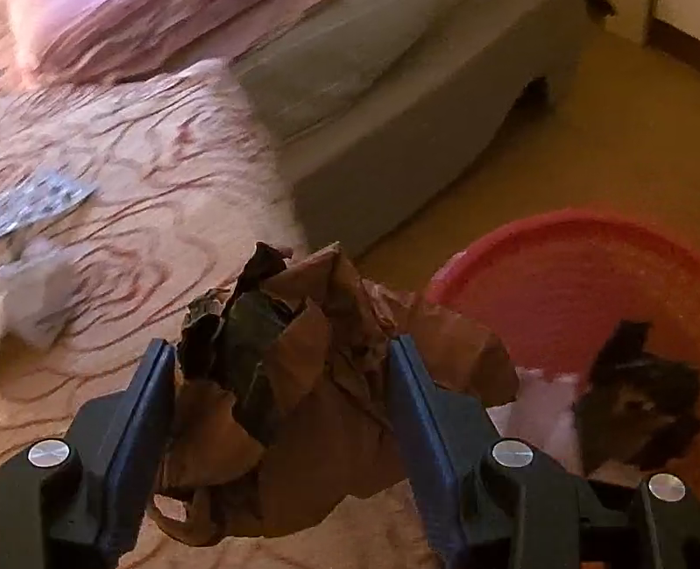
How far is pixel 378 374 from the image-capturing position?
11.8cm

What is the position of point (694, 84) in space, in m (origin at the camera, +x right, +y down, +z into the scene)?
(0.923, -0.479, 1.132)

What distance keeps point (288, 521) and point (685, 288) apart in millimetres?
272

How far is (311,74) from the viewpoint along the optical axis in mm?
776

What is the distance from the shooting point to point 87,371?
22.9 centimetres

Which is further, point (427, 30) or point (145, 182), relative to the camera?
point (427, 30)

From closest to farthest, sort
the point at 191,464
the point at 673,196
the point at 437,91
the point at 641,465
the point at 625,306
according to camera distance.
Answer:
the point at 191,464 < the point at 641,465 < the point at 625,306 < the point at 437,91 < the point at 673,196

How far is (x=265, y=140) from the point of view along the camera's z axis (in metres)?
0.359

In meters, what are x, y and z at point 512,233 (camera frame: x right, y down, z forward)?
(0.093, -0.027, 0.300)

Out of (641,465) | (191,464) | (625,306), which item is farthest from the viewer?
(625,306)

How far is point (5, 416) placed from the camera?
0.714 ft

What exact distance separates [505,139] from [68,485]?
115.5 centimetres

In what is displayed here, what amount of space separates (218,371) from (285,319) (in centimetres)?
1.7

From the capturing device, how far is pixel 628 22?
48.63 inches

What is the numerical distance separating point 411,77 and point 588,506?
0.871 metres

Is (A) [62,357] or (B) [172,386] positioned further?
(A) [62,357]

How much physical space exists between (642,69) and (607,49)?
0.118 m

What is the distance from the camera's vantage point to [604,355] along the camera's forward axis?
0.296 metres

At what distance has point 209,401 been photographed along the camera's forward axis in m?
0.104

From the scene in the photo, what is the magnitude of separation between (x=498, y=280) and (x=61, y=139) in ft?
1.040

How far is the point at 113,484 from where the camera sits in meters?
0.073

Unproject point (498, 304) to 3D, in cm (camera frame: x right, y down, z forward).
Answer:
(8.7, 1.3, 30.8)

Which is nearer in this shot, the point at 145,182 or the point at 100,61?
the point at 145,182
